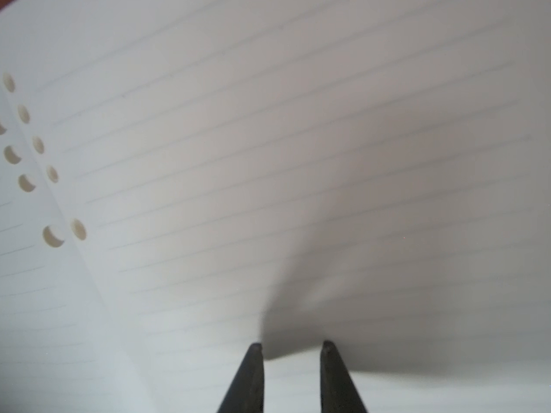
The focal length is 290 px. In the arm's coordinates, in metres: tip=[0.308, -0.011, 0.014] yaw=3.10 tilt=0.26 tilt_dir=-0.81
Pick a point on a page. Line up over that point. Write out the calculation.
Page: at (5, 336)
Spot straight below the gripper: (302, 351)
Offset right in the image ≈ -0.133 m
Offset up in the image ≈ -0.017 m (measured parallel to the ground, though from here the point appears above the landing spot)
Image right, in the arm's axes = (cos(yaw), sin(yaw)) = (cos(3.10), sin(3.10)) = (-0.999, 0.042)
Image up, in the arm's axes = (-sin(yaw), cos(yaw)) = (-0.042, -0.999)
Move = offset right × image right + offset up × image up = -0.133 × (-0.999, 0.042) + (-0.017) × (-0.042, -0.999) = (0.134, 0.011) m
Goal = tip + move = (0.308, -0.011) + (0.134, 0.011) = (0.442, 0.000) m
Distance to move = √(0.134² + 0.011²) = 0.134 m
Lined up to begin with (within 0.02 m)? 0.134 ≥ 0.02, so no
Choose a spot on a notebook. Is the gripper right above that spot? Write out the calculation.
Notebook: at (243, 142)
Spot straight below the gripper: (302, 351)
Offset right in the image ≈ -0.018 m
Offset up in the image ≈ 0.065 m
Image right, in the arm's axes = (cos(yaw), sin(yaw)) = (cos(3.10), sin(3.10)) = (-0.999, 0.042)
Image up, in the arm's axes = (-sin(yaw), cos(yaw)) = (-0.042, -0.999)
Move = offset right × image right + offset up × image up = -0.018 × (-0.999, 0.042) + 0.065 × (-0.042, -0.999) = (0.015, -0.066) m
Goal = tip + move = (0.308, -0.011) + (0.015, -0.066) = (0.323, -0.077) m
Distance to move = √(0.015² + (-0.066)²) = 0.068 m
Lined up (within 0.02 m)? 0.068 ≥ 0.02, so no
